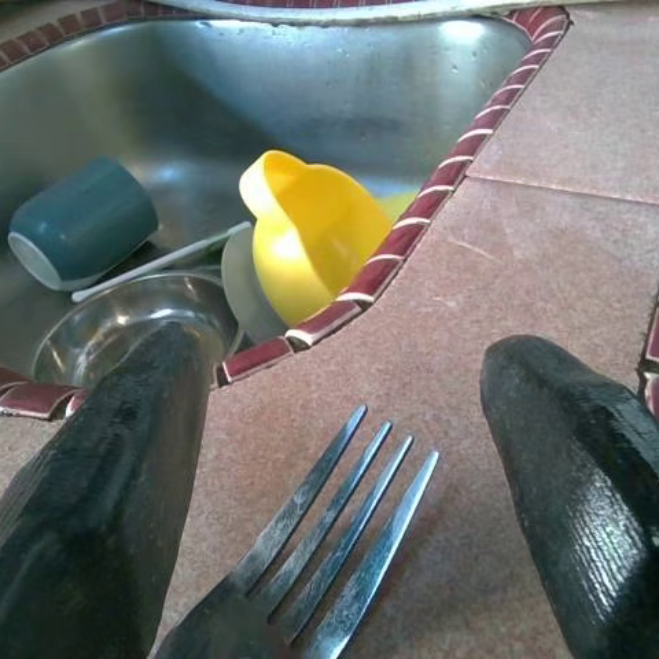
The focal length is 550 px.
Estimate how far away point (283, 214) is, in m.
0.272
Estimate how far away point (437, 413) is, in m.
0.117
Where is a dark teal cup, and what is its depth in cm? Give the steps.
Location: (83, 220)
Opposite edges: (25, 269), (138, 183)
Span in pixels = √((138 − 25)² + (269 − 183)²) = 142 px
Physical span ≈ 10.9 cm
Depth = focal length × physical span ÷ span in pixels = 550 × 10.9 ÷ 142 = 42.2 cm
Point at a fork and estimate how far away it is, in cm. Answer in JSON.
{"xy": [338, 560], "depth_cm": 9.7}
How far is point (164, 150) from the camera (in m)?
0.513
